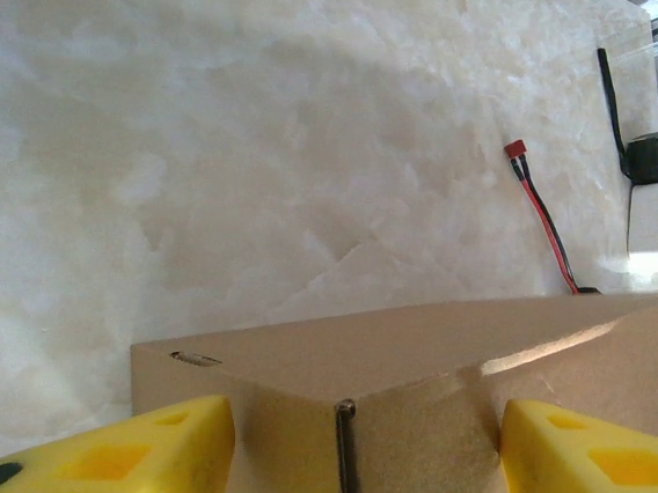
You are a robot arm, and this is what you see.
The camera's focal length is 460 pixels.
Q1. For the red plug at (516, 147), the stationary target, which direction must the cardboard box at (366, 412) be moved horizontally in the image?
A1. right

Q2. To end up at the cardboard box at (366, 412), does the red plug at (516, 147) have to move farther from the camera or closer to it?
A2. closer

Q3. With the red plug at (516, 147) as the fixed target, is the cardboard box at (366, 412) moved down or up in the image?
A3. up

